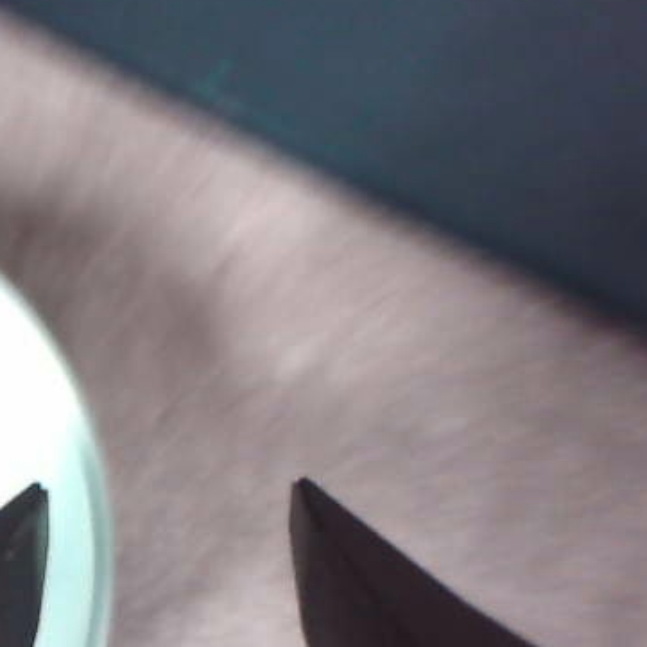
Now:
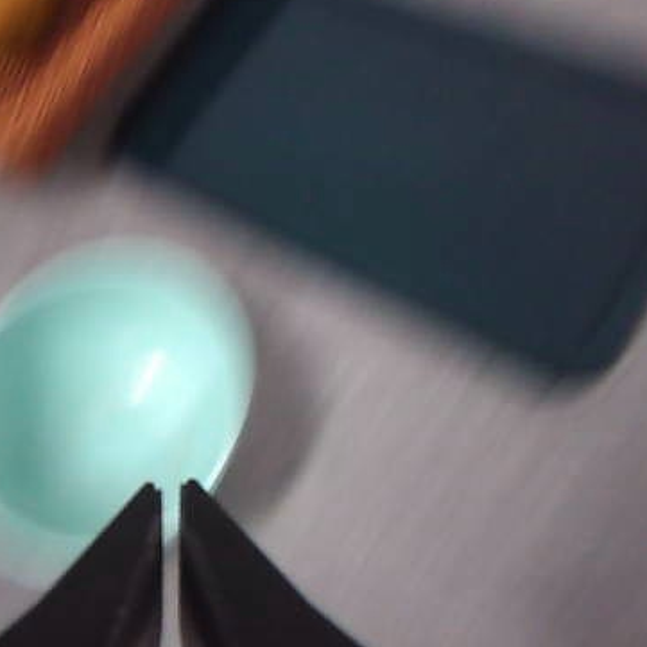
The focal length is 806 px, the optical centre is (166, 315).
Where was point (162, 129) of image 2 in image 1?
out of view
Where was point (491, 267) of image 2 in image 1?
[602, 119]
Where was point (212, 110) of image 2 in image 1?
out of view
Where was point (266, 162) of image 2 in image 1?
out of view
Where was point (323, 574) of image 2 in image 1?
out of view
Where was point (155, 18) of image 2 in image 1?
out of view
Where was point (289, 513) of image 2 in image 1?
out of view
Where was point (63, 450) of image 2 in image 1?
out of view
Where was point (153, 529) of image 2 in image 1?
on the gripper
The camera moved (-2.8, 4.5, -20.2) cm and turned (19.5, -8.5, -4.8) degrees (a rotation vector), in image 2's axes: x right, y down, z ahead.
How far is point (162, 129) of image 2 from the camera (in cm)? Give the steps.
In image 1: out of view, so can't triangulate
Depth ≈ 43.6 cm
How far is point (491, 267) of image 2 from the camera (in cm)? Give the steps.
In image 1: (602, 119)
Lens distortion: small
Corrected for the turn = (602, 119) rotated by (-19.5, 8.5, 4.8) degrees = (767, 438)
Shift in x = 767 - 491 = 276 px
Pixels from centre = 767 - 166 = 601 px
Depth = (focal length × move right - pixels from centre × move ahead) / shift = (806 × (-2.8) - 601 × (-20.2)) / 276 = (-2256.8 - (-12140.2)) / 276 = 9883.4 / 276 = 35.8 cm
